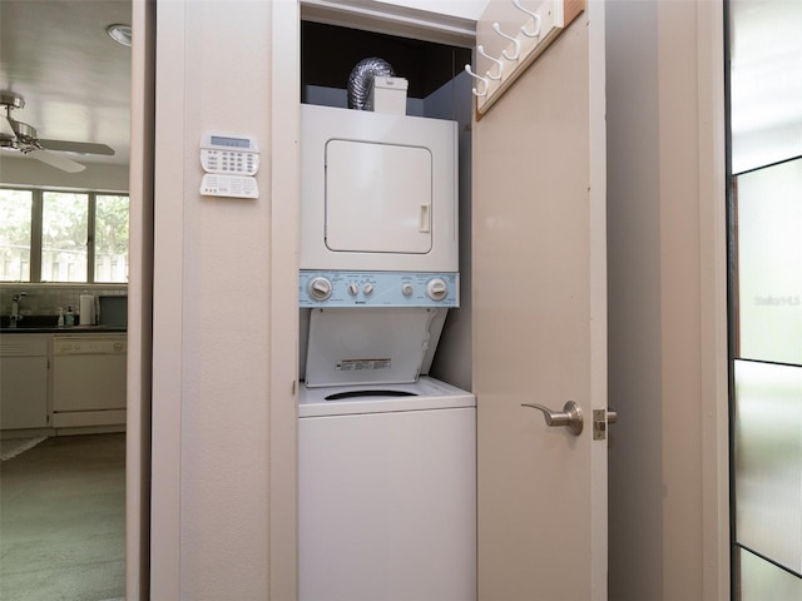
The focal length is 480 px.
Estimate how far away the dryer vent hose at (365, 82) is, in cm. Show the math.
Endpoints: (387, 61), (348, 107)
Real size: about 25.4 cm
Apparent size = sqrt((387 - 348)^2 + (107 - 61)^2) = 60 px
Distance = focal length * real size / apparent size = 480 * 25.4 / 60 = 203.2 cm
